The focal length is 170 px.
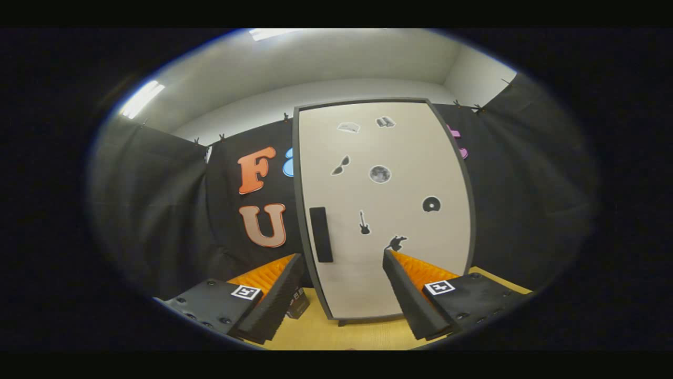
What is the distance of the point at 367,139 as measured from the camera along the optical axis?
37.6cm

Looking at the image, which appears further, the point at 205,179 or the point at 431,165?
the point at 205,179

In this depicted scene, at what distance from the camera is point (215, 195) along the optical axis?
92.8 centimetres

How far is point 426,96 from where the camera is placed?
165.5 cm

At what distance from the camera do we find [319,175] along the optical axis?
1.217 feet

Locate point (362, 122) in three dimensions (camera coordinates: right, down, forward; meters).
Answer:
(0.052, -0.207, 0.386)

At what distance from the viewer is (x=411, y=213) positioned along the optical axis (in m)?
0.342

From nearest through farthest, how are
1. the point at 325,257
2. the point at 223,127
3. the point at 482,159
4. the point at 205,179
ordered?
the point at 325,257
the point at 482,159
the point at 205,179
the point at 223,127

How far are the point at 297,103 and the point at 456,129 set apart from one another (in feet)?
5.570

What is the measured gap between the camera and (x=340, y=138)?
383mm

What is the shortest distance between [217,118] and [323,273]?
107.83 inches

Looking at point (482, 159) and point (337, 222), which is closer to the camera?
point (337, 222)

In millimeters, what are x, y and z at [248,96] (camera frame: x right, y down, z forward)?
(-1317, -1634, 1790)

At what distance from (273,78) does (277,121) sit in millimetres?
1290

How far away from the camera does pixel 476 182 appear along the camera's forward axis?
73.8 cm

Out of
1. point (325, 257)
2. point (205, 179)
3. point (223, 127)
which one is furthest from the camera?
point (223, 127)

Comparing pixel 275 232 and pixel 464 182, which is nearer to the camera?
pixel 464 182

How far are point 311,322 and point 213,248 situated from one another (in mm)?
816

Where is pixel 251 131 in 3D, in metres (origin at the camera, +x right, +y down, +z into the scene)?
(-0.658, -0.544, 1.060)

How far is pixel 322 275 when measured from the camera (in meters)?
0.350

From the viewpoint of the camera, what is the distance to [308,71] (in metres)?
1.563

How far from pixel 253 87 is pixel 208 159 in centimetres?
147.2

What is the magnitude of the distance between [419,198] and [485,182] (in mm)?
763
